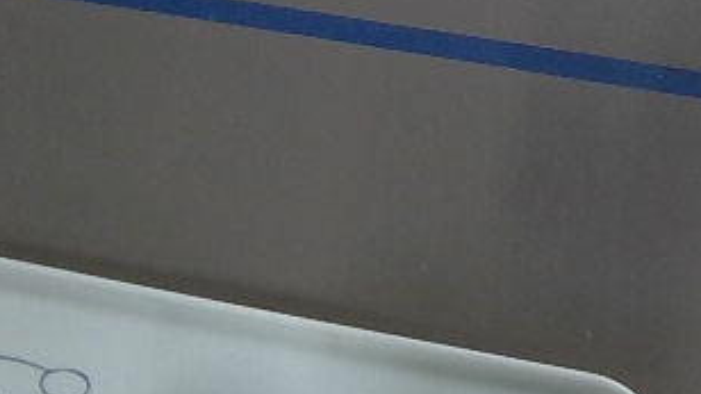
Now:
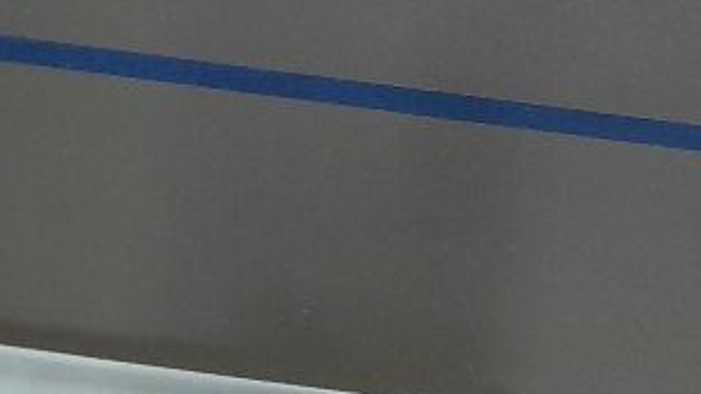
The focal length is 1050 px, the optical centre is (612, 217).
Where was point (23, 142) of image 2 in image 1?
[165, 91]
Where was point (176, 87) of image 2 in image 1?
[311, 41]
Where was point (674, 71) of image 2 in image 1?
out of view
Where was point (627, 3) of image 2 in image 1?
out of view
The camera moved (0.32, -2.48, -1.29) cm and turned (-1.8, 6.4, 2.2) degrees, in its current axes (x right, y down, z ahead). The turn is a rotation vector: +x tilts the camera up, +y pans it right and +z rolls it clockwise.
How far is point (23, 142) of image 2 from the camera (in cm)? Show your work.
In image 1: (165, 91)
Lens distortion: small
With the camera's turn undone = (165, 91) rotated by (1.8, -6.4, -2.2) degrees = (11, 70)
Shift in y = 70 - 142 = -72 px
Pixels from centre = 70 - 217 = -147 px
Depth = (focal length * move down - pixels from centre * move ahead) / shift = (1050 * (-2.48) - (-147) * (-1.29)) / (-72) = (-2604 - 189.63) / (-72) = -2793.63 / (-72) = 38.8 cm
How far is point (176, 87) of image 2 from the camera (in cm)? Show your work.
In image 1: (311, 41)
Lens distortion: small
With the camera's turn undone = (311, 41) rotated by (1.8, -6.4, -2.2) degrees = (170, 14)
Shift in y = 14 - 87 = -73 px
Pixels from centre = 14 - 217 = -203 px
Depth = (focal length * move down - pixels from centre * move ahead) / shift = (1050 * (-2.48) - (-203) * (-1.29)) / (-73) = (-2604 - 261.87) / (-73) = -2865.87 / (-73) = 39.3 cm
